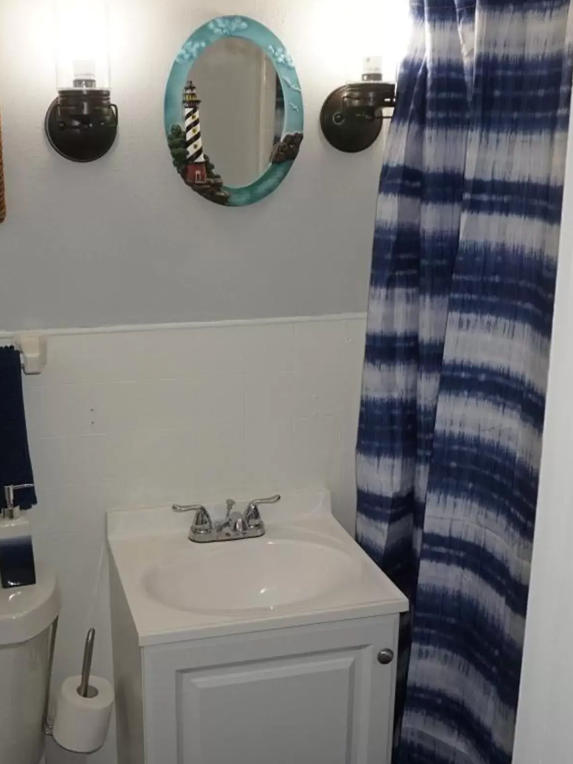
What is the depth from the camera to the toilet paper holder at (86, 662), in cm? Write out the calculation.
Edge pixels: (90, 628), (82, 697)
Actual span parallel to the image plane ≈ 14.1 cm
Apparent span = √((90 - 82)² + (697 - 628)²) = 69 px
Focal length ≈ 980 px
Depth = focal length × actual span / apparent span = 980 × 14.1 / 69 = 200.3 cm
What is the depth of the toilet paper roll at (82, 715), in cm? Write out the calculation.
Edge pixels: (78, 675), (78, 753)
Actual span parallel to the image plane ≈ 15.6 cm
Apparent span = 753 - 675 = 78 px
Depth = focal length × actual span / apparent span = 980 × 15.6 / 78 = 196.0 cm
